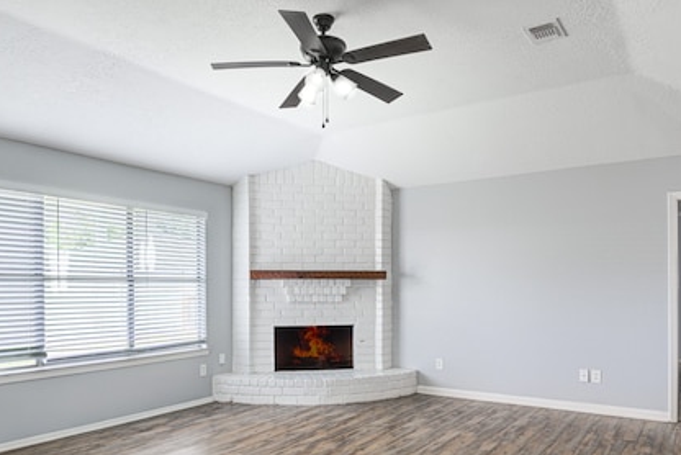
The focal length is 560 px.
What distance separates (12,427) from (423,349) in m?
4.15

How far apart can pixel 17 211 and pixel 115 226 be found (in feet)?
3.03

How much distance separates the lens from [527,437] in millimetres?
4507

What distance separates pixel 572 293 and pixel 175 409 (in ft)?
13.6

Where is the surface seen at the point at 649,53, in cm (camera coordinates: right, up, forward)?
(198, 111, 371)

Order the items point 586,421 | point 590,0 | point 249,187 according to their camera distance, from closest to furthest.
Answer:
point 590,0 < point 586,421 < point 249,187

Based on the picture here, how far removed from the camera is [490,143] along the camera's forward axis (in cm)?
542

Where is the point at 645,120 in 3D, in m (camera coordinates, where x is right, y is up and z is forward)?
(2.52, 0.88, 4.75)

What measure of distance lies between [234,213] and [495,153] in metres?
2.91

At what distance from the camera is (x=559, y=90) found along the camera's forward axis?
448cm

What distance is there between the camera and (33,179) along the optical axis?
14.7ft

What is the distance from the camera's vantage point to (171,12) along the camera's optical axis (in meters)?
3.13

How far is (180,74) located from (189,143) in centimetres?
117

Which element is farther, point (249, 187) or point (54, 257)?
point (249, 187)

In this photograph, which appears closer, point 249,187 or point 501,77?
point 501,77

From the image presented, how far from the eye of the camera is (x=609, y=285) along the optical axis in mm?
5390

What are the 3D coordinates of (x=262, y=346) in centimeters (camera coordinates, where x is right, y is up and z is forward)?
(-88, -134, 616)

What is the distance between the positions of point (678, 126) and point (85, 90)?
4.70 m

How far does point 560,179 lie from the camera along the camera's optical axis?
5714 mm

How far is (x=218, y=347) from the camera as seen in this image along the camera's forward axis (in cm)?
609

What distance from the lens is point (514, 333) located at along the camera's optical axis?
230 inches

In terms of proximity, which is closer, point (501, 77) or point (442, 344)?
point (501, 77)

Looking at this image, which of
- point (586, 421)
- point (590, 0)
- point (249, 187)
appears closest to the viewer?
point (590, 0)
